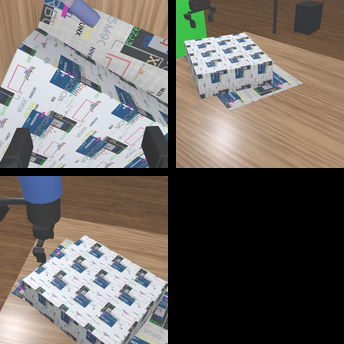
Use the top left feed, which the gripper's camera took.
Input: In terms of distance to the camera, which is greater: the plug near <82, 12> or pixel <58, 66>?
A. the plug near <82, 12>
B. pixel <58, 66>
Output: A
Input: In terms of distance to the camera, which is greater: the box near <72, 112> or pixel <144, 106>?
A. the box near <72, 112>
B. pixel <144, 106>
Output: B
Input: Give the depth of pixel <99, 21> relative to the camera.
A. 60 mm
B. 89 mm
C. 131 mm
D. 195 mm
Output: D
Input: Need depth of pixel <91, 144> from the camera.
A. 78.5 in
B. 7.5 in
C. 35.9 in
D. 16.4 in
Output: B
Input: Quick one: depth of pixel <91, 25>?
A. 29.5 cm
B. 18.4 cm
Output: B
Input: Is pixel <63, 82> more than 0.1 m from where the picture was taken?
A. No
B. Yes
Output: B
